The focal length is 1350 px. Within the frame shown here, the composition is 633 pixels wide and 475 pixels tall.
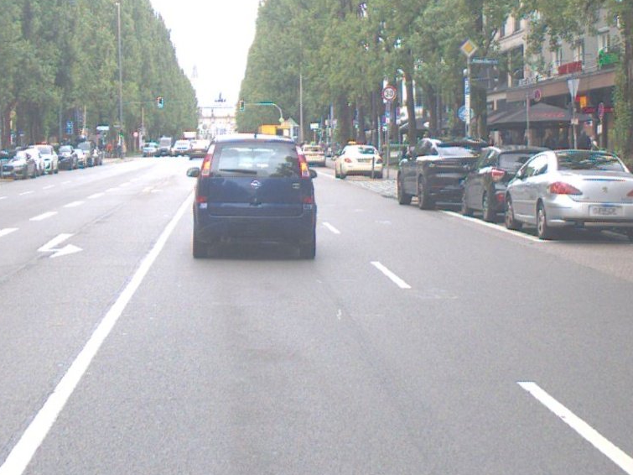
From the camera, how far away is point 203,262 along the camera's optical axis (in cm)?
1756

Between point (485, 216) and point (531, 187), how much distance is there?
19.0ft

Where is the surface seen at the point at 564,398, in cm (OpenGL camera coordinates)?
(150, -92, -834)

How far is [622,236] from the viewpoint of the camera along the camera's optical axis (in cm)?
2367

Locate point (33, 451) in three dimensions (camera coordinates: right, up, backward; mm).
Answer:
(-1408, -1012, -6777)

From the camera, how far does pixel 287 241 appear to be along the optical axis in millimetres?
18201

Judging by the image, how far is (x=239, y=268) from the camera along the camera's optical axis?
1688cm

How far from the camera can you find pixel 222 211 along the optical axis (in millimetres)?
17420

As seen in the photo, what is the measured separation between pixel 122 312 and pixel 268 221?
533 cm

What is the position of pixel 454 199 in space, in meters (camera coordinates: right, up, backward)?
(3.29, 0.87, -32.44)

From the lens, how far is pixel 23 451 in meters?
6.73

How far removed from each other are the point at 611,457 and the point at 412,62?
56.9m

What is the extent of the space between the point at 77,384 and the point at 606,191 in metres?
14.6

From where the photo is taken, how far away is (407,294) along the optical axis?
14083 mm

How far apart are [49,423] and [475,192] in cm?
2231

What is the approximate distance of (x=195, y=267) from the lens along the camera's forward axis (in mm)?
16903

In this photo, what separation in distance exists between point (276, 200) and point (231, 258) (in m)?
1.07

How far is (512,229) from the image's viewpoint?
24.8 meters
